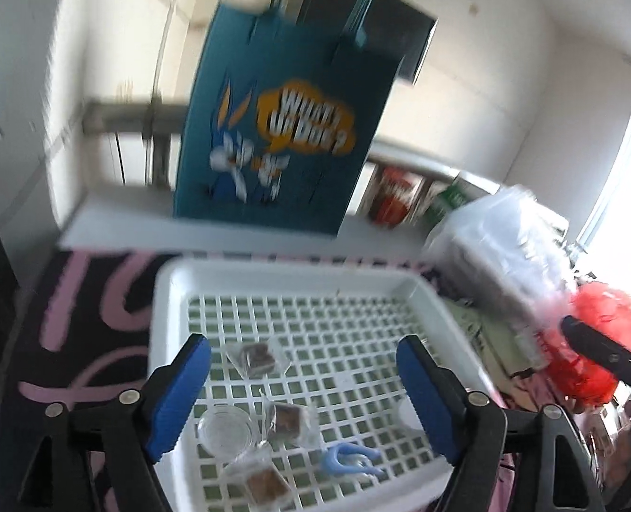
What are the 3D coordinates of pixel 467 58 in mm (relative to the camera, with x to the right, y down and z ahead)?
(1024, -1308, 1399)

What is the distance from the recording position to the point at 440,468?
0.184 m

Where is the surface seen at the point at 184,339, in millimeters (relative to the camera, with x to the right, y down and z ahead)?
(-110, 70, 219)

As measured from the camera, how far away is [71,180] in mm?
302

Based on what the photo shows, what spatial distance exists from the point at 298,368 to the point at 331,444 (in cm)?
7.4

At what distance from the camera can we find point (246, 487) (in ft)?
0.473

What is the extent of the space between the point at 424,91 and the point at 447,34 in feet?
1.491

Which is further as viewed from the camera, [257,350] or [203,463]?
[257,350]

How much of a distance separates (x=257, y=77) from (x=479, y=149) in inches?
84.57

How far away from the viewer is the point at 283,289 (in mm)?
299

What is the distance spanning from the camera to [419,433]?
0.214m

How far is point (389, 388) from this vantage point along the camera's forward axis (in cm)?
24.8

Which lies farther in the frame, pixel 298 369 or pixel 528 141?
pixel 528 141

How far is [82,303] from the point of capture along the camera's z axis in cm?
20.8

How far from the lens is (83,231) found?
280 millimetres

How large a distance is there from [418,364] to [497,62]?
92.14 inches
